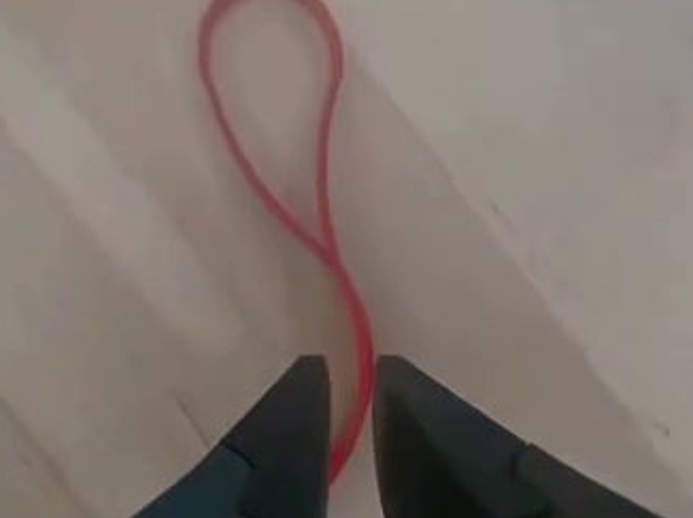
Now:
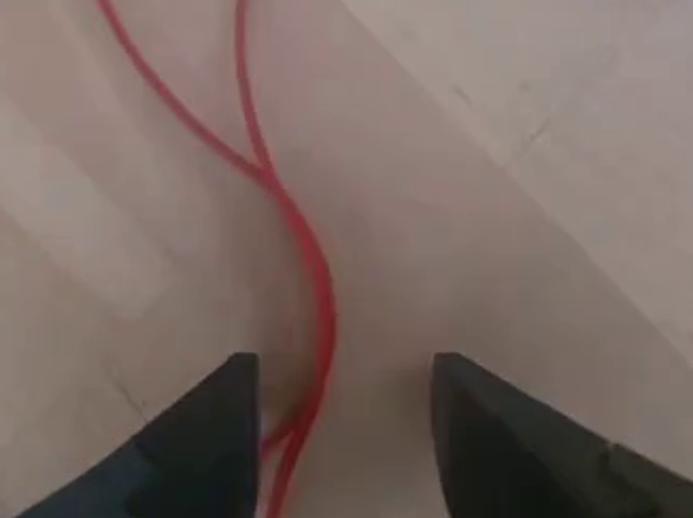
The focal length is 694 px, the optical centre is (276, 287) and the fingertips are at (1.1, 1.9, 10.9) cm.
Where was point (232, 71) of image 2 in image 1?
[313, 167]
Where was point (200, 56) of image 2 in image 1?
[286, 150]
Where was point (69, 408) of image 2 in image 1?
[141, 420]
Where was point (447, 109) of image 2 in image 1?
[481, 218]
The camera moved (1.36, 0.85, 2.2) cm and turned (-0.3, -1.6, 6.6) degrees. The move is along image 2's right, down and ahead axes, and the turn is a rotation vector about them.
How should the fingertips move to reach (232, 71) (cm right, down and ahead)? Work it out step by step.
Match in image 1: (313, 167)
Lens distortion: small
Without the rotation = (313, 167) rotated by (0.3, 1.6, -6.6) degrees = (318, 158)
Parallax in y = 158 − 71 = 87 px
Pixels from centre = 158 − 287 = -129 px
Depth = (focal length × move down − pixels from centre × move ahead) ÷ parallax = (694 × 0.85 − (-129) × 2.2) ÷ 87 = (589.9 − (-283.8)) ÷ 87 = 873.7 ÷ 87 = 10.0 cm
Right of the camera = (x − centre x) × depth ÷ focal length = (232 − 276) × 10.0 ÷ 694 = -0.6 cm
Down from the camera = (y − centre y) × depth ÷ focal length = (71 − 287) × 10.0 ÷ 694 = -3.1 cm
Offset = (right, down, depth) − fingertips = (-0.6, -3.1, 10.0) − (1.1, 1.9, 10.9) = (-1.7, -5.0, -0.9) cm
Is that point where the fingertips would close? no
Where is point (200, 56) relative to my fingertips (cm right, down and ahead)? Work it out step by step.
Match in image 1: (286, 150)
Lens distortion: small
Without the rotation = (286, 150) rotated by (0.3, 1.6, -6.6) degrees = (289, 145)
Parallax in x = 289 − 200 = 89 px
Pixels from centre = 289 − 276 = 13 px
Depth = (focal length × move right − pixels from centre × move ahead) ÷ parallax = (694 × 1.36 − 13 × 2.2) ÷ 89 = (943.84 − 28.6) ÷ 89 = 915.24 ÷ 89 = 10.3 cm
Right of the camera = (x − centre x) × depth ÷ focal length = (200 − 276) × 10.3 ÷ 694 = -1.1 cm
Down from the camera = (y − centre y) × depth ÷ focal length = (56 − 287) × 10.3 ÷ 694 = -3.4 cm
Offset = (right, down, depth) − fingertips = (-1.1, -3.4, 10.3) − (1.1, 1.9, 10.9) = (-2.2, -5.3, -0.6) cm
Is that point where the fingertips would close? no
